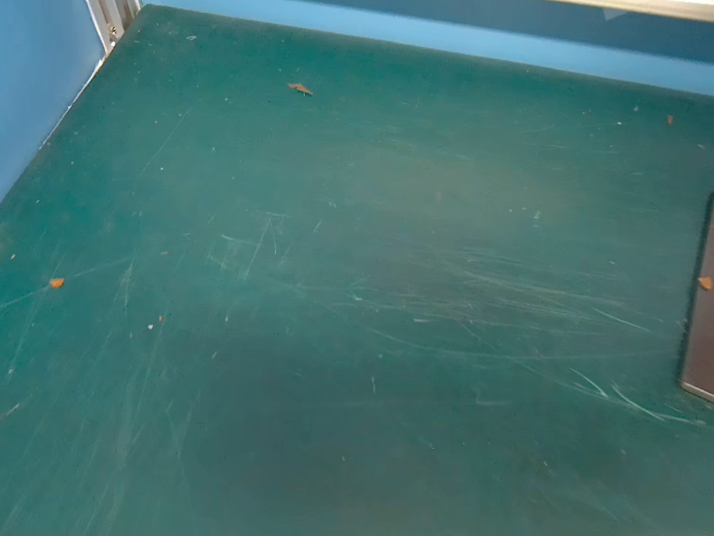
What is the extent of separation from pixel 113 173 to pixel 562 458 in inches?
12.39

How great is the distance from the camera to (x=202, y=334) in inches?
9.33

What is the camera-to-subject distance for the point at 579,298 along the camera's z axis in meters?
0.276

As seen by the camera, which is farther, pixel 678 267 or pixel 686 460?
pixel 678 267

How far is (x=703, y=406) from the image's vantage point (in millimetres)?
247

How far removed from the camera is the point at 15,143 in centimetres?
33.6

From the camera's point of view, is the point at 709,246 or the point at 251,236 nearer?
the point at 251,236

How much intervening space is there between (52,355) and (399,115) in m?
0.276

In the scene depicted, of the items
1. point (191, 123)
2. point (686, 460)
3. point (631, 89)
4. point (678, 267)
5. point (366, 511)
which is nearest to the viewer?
point (366, 511)

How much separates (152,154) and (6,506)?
0.728ft

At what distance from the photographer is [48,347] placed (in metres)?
0.223

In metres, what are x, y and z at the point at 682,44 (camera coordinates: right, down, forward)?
(0.219, -0.140, 0.363)

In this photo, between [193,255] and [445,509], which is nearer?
[445,509]

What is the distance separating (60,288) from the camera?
0.243m

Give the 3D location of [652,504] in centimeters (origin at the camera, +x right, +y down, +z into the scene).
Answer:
(13.6, 10.4, 21.7)

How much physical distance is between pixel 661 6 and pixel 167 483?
380 millimetres

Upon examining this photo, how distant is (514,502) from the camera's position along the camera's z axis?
0.688 feet

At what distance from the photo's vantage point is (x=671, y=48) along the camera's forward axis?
0.365m

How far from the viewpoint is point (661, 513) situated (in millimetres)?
215

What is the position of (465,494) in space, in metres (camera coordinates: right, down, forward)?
(0.050, 0.101, 0.209)

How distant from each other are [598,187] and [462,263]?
11.3 centimetres

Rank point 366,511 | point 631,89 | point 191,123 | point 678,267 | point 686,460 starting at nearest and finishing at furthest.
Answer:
point 366,511, point 686,460, point 678,267, point 191,123, point 631,89

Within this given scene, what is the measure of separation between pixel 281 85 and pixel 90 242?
7.20 inches
